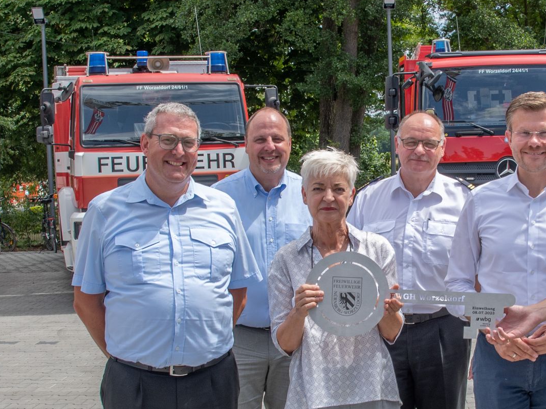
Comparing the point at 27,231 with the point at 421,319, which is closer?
the point at 421,319

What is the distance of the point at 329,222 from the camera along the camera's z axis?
3.59 metres

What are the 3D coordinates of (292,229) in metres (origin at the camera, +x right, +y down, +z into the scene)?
(0.09, 0.11, 4.58)

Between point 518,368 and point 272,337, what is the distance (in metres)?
0.96

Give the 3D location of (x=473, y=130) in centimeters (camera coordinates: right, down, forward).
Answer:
(244, -91, 1214)

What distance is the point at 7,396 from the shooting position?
26.9 ft

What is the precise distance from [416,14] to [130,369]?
65.5 ft

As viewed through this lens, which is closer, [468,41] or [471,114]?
[471,114]

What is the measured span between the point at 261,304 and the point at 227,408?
0.66 meters

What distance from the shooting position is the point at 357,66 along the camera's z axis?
22125 mm

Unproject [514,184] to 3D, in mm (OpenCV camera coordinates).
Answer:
(941, -80, 3862)

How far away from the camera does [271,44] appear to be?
23.7 m

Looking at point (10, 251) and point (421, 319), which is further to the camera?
point (10, 251)

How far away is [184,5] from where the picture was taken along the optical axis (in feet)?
69.1

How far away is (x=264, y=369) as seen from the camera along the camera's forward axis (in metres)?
4.36

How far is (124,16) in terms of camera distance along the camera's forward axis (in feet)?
78.4

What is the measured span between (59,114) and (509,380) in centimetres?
1133

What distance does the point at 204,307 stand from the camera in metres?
3.62

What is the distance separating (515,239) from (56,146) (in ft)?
36.5

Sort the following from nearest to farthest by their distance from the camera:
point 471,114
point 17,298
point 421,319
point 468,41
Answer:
point 421,319 → point 471,114 → point 17,298 → point 468,41

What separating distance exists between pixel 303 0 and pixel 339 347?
61.2 ft

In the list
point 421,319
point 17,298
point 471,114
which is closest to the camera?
point 421,319

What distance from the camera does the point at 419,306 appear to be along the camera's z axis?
4087 mm
